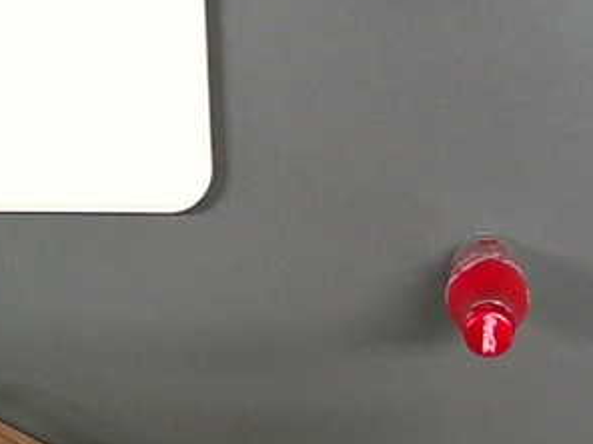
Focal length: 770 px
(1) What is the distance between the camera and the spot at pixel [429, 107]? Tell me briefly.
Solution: About 22.5 inches from the camera.
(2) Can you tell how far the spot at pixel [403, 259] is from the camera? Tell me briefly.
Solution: Estimated at 23.3 inches.
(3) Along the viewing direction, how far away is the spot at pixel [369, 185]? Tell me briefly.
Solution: Close to 23.3 inches.
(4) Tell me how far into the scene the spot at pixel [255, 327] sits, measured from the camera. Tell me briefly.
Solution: 24.7 inches, roughly.
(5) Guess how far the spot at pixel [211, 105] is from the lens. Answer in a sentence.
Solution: The camera is 24.0 inches from the spot at pixel [211, 105].
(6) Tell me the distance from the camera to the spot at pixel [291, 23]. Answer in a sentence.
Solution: That's 23.1 inches.
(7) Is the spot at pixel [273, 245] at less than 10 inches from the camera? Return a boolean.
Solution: false
